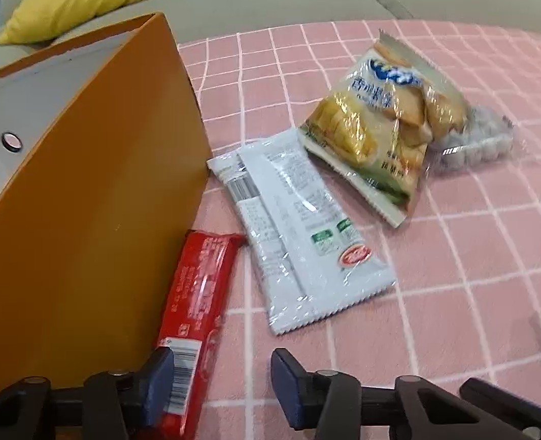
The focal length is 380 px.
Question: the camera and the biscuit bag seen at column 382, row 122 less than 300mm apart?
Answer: yes

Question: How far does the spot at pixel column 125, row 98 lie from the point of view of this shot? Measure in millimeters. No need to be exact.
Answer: 152mm

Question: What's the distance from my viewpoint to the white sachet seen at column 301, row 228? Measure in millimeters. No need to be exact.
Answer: 199mm

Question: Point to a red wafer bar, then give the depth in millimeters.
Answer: column 198, row 307, 170mm

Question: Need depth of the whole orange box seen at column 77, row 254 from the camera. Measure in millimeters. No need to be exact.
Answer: 120mm

